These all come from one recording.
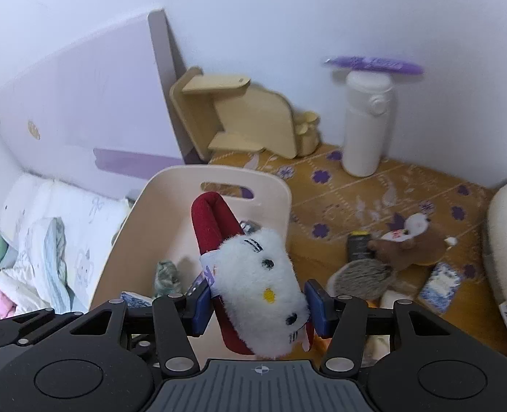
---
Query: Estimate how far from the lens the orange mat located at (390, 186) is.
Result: It's roughly 40.7 cm from the lens.
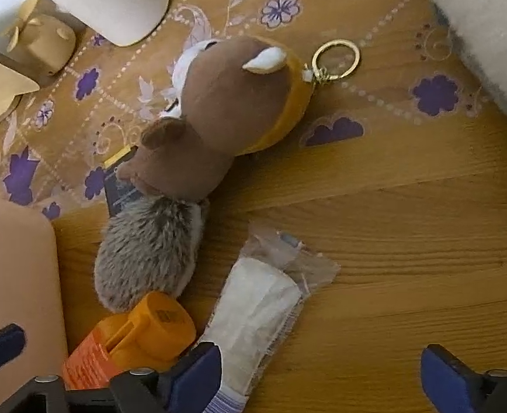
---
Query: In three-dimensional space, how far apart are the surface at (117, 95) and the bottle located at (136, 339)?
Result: About 20.4 cm, straight-line.
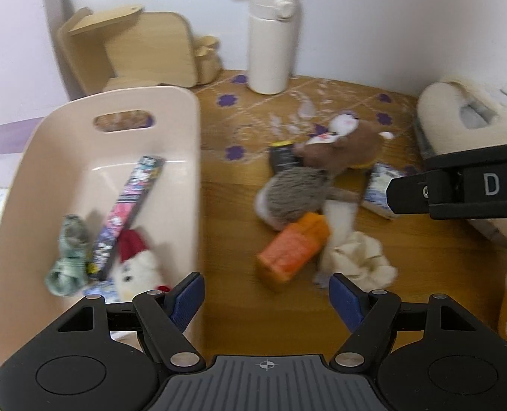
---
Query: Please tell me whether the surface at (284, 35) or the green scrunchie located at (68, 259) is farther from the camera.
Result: That's the surface at (284, 35).
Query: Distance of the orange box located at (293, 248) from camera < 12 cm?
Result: no
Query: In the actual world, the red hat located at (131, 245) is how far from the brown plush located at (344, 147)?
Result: That's roughly 25.3 cm.
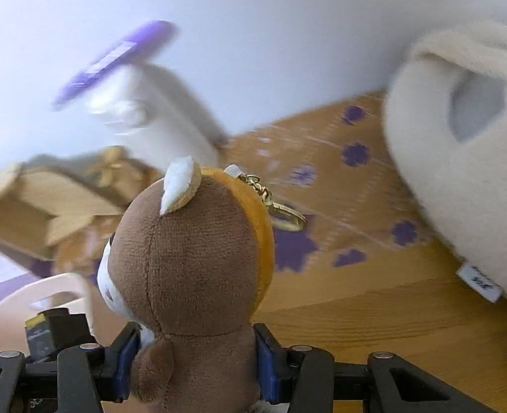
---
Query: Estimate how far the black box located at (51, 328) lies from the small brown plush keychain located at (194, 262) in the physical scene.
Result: About 15.4 cm.
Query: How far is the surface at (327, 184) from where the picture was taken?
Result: Depth: 38.1 cm.
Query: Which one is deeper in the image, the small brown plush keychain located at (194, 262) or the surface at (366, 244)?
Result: The surface at (366, 244) is the farther one.
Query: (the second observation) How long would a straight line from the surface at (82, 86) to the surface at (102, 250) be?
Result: Estimated: 18.6 cm.
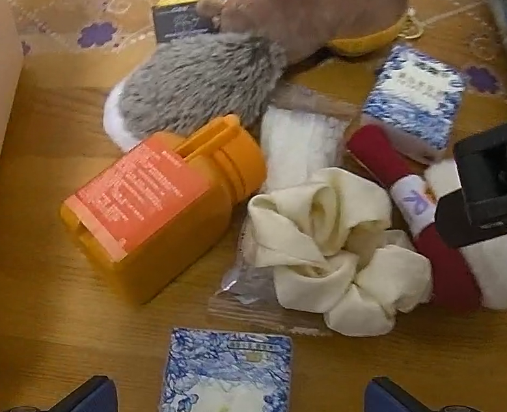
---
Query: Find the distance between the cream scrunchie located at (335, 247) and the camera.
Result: About 17.7 cm from the camera.
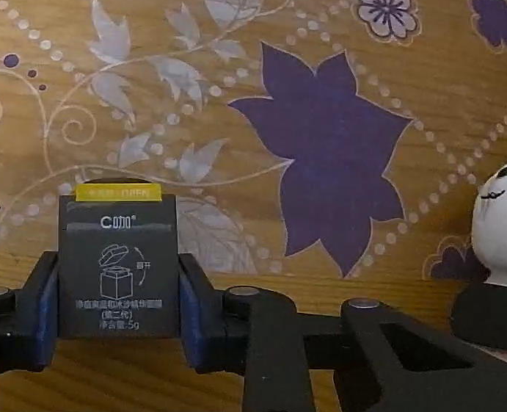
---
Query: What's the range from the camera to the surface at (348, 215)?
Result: About 19.0 cm from the camera.
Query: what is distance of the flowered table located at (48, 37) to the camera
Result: 17.7 cm.
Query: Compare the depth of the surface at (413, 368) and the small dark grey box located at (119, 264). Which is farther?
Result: The small dark grey box located at (119, 264), I'd say.
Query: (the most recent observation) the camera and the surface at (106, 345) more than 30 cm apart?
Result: no
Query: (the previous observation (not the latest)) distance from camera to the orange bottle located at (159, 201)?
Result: Maybe 16.8 cm.
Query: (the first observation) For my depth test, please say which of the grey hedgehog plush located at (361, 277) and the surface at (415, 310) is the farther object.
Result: My answer is the grey hedgehog plush located at (361, 277).
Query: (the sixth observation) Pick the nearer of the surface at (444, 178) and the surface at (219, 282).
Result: Should be the surface at (219, 282).
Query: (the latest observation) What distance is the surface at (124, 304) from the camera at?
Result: It's about 12.9 cm away.
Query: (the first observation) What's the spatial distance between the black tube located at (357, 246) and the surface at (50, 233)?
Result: approx 103.9 cm
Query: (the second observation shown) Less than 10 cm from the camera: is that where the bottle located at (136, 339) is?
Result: no
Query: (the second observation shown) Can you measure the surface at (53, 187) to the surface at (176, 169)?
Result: 18.2 cm
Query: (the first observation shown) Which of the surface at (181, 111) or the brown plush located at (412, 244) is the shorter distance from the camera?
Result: The brown plush located at (412, 244) is closer.
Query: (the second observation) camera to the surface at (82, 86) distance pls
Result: Maybe 36.2 cm.
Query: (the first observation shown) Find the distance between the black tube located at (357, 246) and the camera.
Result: Looks like 33.1 cm.
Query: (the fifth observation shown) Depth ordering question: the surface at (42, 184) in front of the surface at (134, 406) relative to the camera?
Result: no
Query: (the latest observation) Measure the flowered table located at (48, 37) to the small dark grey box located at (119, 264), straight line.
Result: Close to 9.6 cm.
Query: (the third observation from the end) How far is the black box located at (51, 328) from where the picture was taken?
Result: About 19.4 cm.
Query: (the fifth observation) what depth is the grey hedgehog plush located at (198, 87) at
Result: I'd say 21.3 cm.
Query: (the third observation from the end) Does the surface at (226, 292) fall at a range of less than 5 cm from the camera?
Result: no
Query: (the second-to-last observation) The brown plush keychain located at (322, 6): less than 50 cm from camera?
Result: yes
